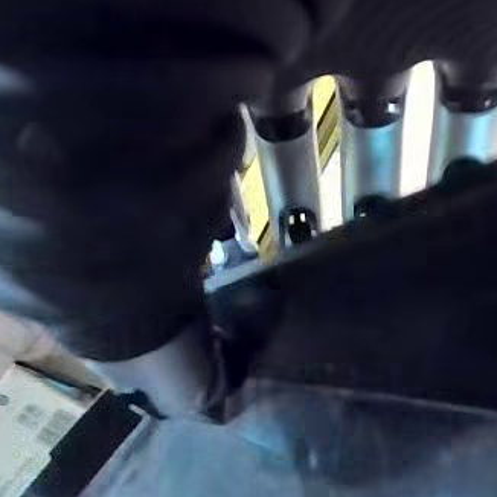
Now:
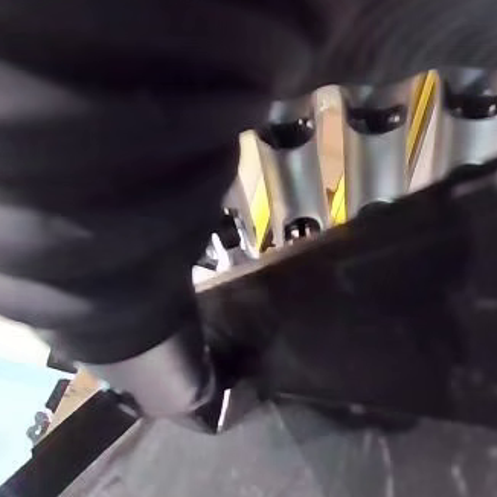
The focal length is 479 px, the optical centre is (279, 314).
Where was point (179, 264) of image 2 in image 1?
on the gripper
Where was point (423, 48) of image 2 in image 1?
on the gripper
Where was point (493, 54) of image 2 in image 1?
on the gripper
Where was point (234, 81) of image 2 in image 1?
on the gripper
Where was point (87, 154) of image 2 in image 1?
on the gripper
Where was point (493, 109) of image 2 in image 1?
on the gripper
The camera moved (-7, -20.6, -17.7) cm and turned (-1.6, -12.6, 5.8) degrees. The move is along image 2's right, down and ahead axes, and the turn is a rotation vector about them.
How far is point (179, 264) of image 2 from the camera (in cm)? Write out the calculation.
Same point in image 1: it moves with the camera, so can't triangulate
Depth by eye ≈ 7.7 cm
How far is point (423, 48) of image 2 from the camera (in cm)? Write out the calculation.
Same point in image 1: it moves with the camera, so can't triangulate
Depth by eye ≈ 8.4 cm
